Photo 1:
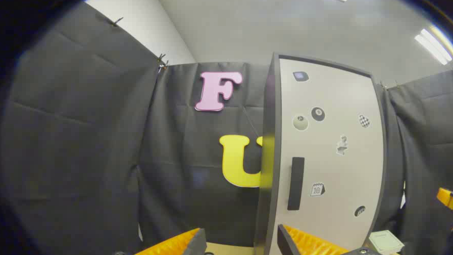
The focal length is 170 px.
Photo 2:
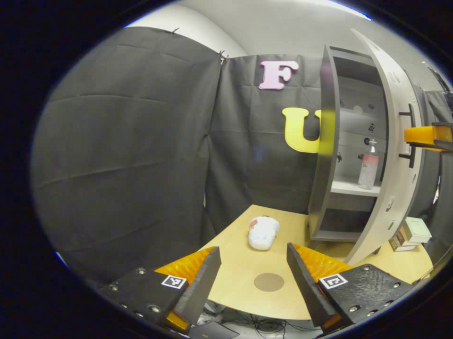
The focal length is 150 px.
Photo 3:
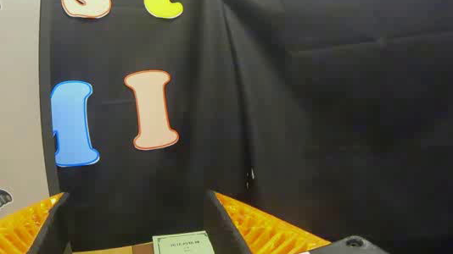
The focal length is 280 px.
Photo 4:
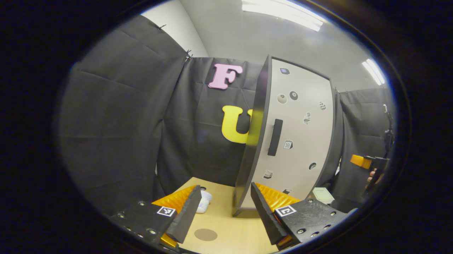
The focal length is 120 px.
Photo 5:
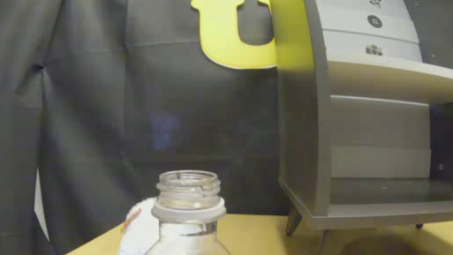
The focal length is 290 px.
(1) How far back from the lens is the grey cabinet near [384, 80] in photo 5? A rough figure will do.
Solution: approx. 37 centimetres
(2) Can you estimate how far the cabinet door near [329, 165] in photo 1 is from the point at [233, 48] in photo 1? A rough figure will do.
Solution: approx. 284 centimetres
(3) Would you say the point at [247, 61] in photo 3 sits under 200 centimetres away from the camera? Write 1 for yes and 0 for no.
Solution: 1
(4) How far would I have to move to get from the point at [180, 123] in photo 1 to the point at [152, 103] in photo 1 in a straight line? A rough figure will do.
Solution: approx. 30 centimetres
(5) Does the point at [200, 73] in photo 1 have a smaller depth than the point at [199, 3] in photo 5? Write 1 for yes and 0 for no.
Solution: 0
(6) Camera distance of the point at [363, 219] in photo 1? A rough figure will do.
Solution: approx. 27 centimetres
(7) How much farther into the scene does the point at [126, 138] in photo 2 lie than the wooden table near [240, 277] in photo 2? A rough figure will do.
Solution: approx. 27 centimetres
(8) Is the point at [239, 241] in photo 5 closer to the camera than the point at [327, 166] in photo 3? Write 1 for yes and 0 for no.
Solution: 1
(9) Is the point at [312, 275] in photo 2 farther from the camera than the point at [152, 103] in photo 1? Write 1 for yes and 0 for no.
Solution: 0
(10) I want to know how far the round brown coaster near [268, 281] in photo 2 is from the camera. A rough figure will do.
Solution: approx. 36 centimetres
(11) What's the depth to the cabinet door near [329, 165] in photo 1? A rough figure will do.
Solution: approx. 33 centimetres
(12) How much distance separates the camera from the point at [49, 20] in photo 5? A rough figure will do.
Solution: approx. 84 centimetres
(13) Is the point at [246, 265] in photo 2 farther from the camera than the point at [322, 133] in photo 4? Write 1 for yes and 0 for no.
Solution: 1
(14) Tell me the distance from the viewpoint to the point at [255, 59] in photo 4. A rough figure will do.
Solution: approx. 222 centimetres
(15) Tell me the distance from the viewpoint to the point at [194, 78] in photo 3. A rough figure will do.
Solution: approx. 98 centimetres
